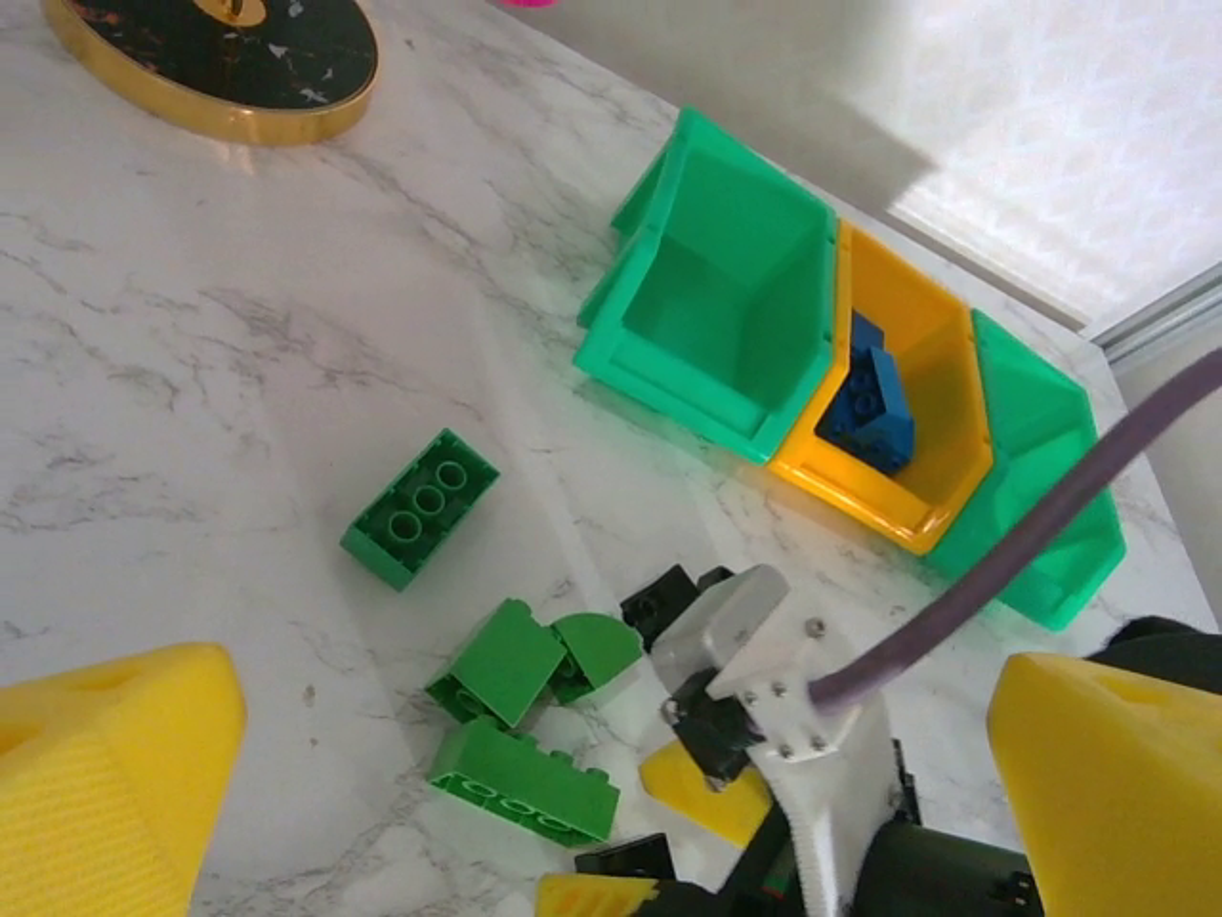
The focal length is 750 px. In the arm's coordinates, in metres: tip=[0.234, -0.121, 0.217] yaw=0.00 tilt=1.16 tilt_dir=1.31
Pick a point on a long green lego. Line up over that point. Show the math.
Long green lego: at (499, 772)
Where the gripper would land: (295, 829)
Error right in the image ≈ 0.058 m
Error up in the image ≈ 0.020 m
Image right, in the arm's axes = (cos(yaw), sin(yaw)) = (cos(0.00), sin(0.00)) = (1.000, 0.000)
Image up, in the arm's axes = (-sin(yaw), cos(yaw)) = (0.000, 1.000)
Move = error right × image right + error up × image up = 0.058 × (1.000, 0.000) + 0.020 × (0.000, 1.000) = (0.058, 0.020) m
Target = tip + move = (0.234, -0.121) + (0.058, 0.020) = (0.292, -0.101) m
Distance to move = √(0.058² + 0.020²) = 0.061 m
Already lined up (within 0.02 m)? 0.061 ≥ 0.02, so no
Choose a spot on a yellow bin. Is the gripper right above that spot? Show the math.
Yellow bin: at (913, 505)
Where the gripper would land: (295, 829)
Error right in the image ≈ 0.290 m
Error up in the image ≈ 0.185 m
Image right, in the arm's axes = (cos(yaw), sin(yaw)) = (cos(0.00), sin(0.00)) = (1.000, 0.000)
Image up, in the arm's axes = (-sin(yaw), cos(yaw)) = (0.000, 1.000)
Move = error right × image right + error up × image up = 0.290 × (1.000, 0.000) + 0.185 × (0.000, 1.000) = (0.290, 0.185) m
Target = tip + move = (0.234, -0.121) + (0.290, 0.185) = (0.524, 0.064) m
Distance to move = √(0.290² + 0.185²) = 0.344 m
Lined up (within 0.02 m)? 0.344 ≥ 0.02, so no
